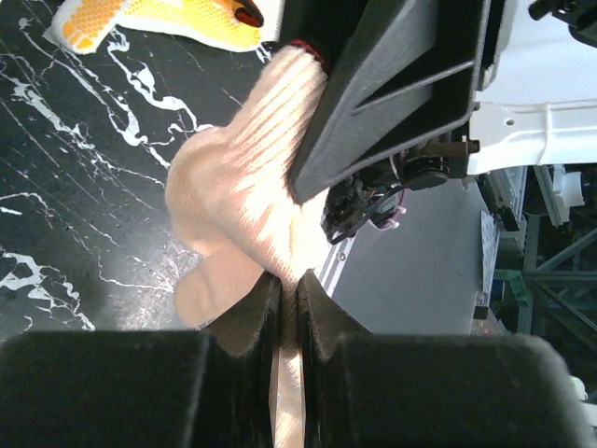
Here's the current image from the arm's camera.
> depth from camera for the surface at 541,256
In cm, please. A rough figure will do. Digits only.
300
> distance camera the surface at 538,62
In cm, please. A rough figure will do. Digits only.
59
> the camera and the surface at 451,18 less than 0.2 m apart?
yes
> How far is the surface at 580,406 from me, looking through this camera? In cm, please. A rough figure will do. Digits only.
3
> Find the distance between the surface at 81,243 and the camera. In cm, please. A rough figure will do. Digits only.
25
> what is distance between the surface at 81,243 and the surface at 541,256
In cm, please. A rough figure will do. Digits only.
354
